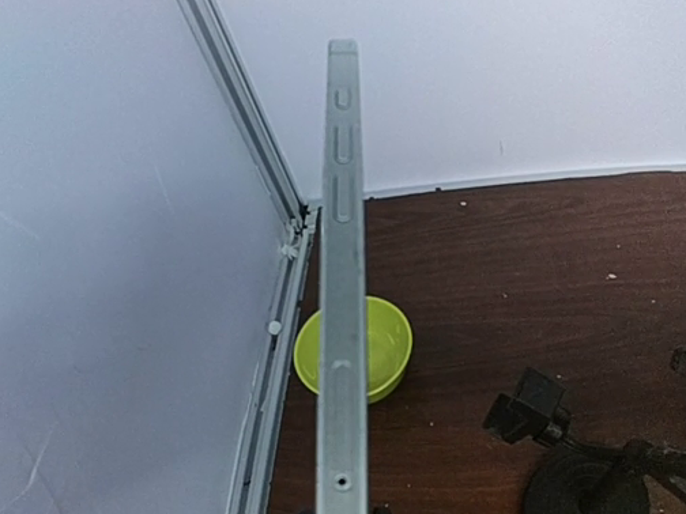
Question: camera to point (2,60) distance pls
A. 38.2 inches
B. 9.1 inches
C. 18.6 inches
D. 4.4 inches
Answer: B. 9.1 inches

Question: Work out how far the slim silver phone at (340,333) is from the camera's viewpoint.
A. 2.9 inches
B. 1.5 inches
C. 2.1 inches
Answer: A. 2.9 inches

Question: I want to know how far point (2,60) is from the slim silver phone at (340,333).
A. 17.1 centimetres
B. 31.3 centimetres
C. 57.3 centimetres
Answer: B. 31.3 centimetres

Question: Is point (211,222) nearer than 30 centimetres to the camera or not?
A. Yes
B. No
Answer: B. No

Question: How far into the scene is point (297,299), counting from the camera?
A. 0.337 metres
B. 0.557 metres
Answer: B. 0.557 metres

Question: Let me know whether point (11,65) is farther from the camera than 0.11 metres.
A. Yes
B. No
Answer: A. Yes

